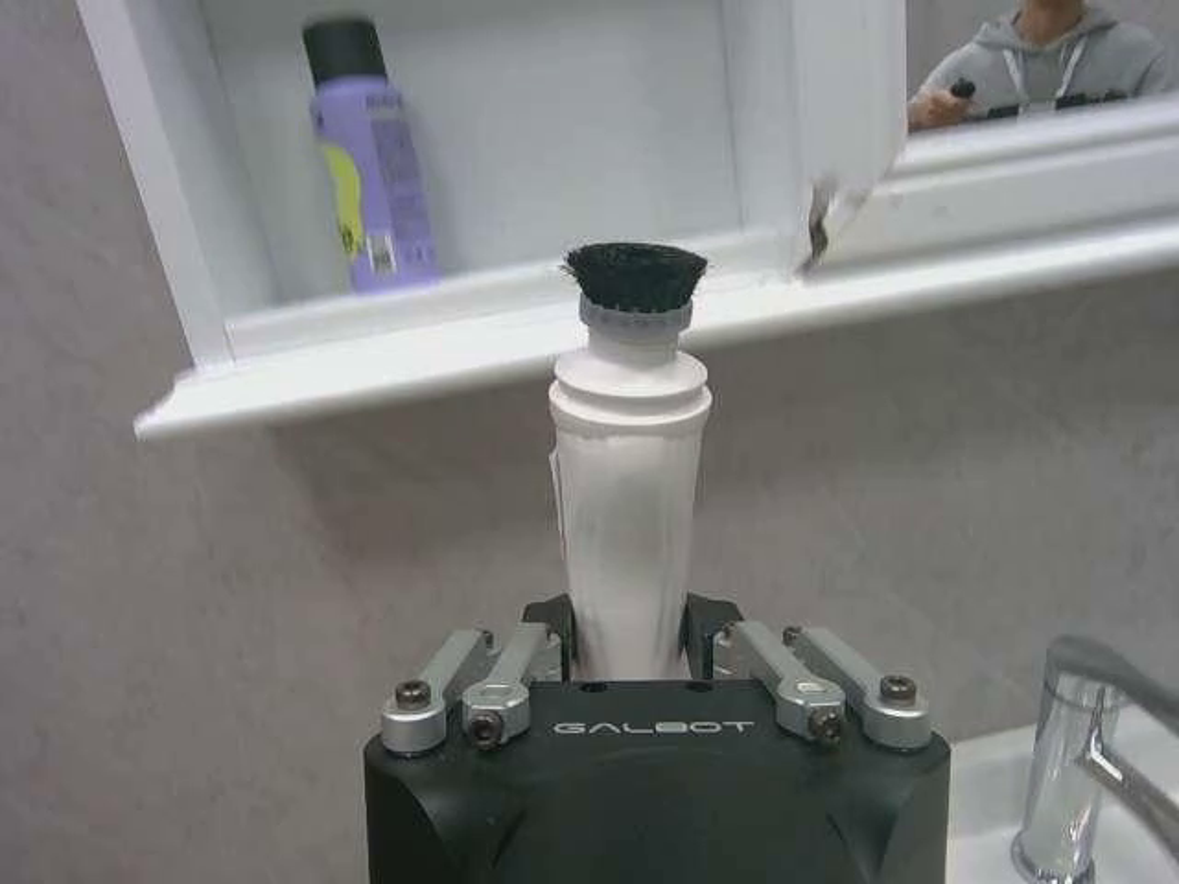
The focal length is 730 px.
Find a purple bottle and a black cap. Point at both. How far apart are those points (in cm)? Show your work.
Purple bottle: pixel (358, 115), depth ≈ 33.3 cm
Black cap: pixel (341, 45), depth ≈ 32.9 cm
Offset across the image ≈ 3.1 cm
Depth offset = 33.3 - 32.9 = 0.4 cm
Total distance = √(offset across the image² + depth offset²) = √(3.1² + 0.4²) = 3.1 cm
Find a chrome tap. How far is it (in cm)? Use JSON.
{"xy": [1091, 680], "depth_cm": 44.0}
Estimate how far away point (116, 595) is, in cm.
45.6
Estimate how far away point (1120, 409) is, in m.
0.495
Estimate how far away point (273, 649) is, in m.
0.478
